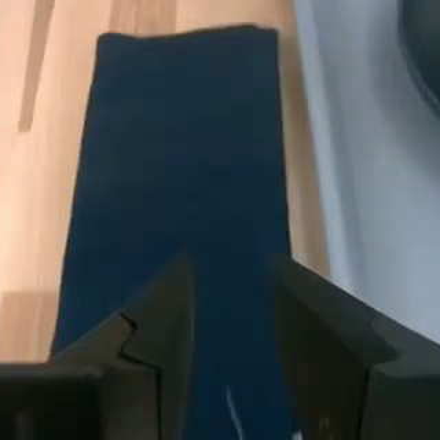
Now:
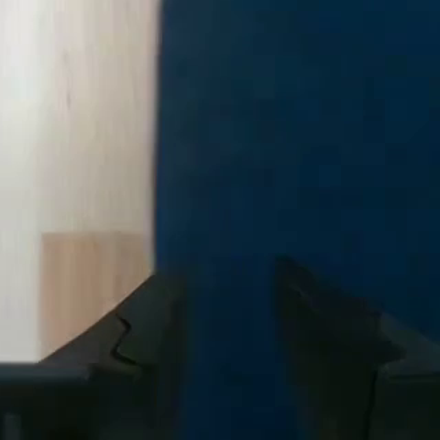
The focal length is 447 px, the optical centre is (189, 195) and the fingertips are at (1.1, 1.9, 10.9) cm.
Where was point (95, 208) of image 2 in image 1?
[32, 278]
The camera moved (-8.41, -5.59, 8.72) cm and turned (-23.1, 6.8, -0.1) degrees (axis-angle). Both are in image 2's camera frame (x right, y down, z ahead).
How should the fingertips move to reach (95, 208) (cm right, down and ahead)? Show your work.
In image 1: (32, 278)
Lens distortion: small
Corrected for the turn = (32, 278) rotated by (23.1, -6.8, 0.1) degrees = (-33, 94)
Parallax in x = -33 - 95 = -128 px
Pixels from centre = -33 - 189 = -222 px
Depth = (focal length × move right - pixels from centre × move ahead) / parallax = (447 × (-8.41) - (-222) × 8.72) / (-128) = (-3759.27 - (-1935.84)) / (-128) = -1823.43 / (-128) = 14.2 cm
Right of the camera = (x - centre x) × depth / focal length = (95 - 189) × 14.2 / 447 = -3.0 cm
Down from the camera = (y - centre y) × depth / focal length = (208 - 195) × 14.2 / 447 = 0.4 cm
Offset = (right, down, depth) - fingertips = (-3.0, 0.4, 14.2) - (1.1, 1.9, 10.9) = (-4.1, -1.5, 3.3) cm
Would the fingertips close on that exact spot? no
